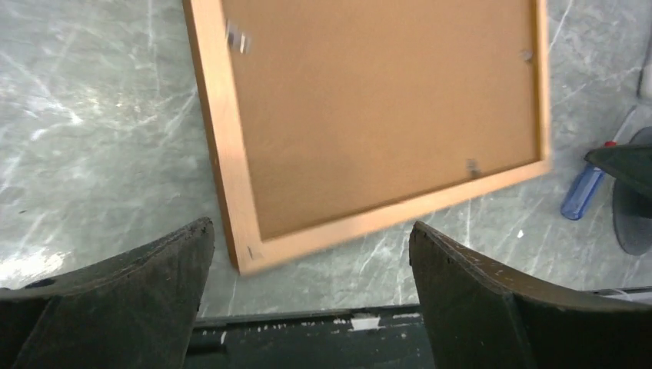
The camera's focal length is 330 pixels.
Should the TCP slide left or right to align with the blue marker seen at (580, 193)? right
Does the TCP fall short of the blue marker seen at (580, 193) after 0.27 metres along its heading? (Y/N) N
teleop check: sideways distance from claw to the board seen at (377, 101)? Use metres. Approximately 0.045 metres right.
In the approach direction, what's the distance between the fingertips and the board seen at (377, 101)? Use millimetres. Approx. 132 millimetres.
